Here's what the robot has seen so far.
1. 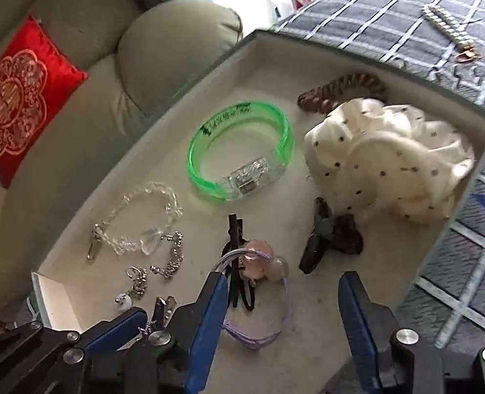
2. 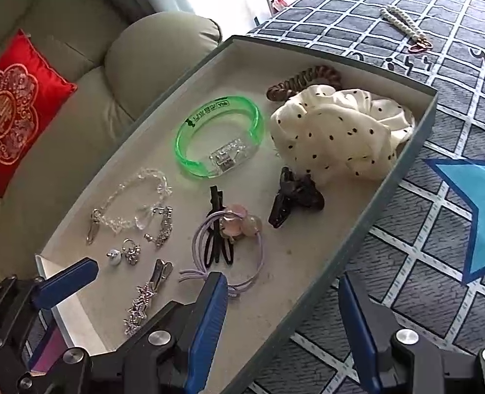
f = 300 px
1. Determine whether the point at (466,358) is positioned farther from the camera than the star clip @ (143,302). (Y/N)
N.
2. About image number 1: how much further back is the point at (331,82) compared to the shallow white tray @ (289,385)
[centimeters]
6.7 cm.
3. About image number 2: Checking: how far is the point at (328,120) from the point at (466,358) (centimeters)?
13.3 cm.
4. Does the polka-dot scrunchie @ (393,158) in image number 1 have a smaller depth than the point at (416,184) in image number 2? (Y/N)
Y.
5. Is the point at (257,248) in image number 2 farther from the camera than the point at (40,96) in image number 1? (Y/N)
N.
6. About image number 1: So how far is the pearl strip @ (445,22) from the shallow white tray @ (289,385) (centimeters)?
33.1 cm.
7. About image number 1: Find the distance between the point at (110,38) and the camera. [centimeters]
80.5 cm.
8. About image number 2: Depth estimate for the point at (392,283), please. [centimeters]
14.9 cm.
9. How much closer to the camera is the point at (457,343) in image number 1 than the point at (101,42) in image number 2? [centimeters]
73.1 cm.
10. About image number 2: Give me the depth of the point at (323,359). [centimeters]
14.3 cm.
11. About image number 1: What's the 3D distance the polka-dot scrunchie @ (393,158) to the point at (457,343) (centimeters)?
9.9 cm.
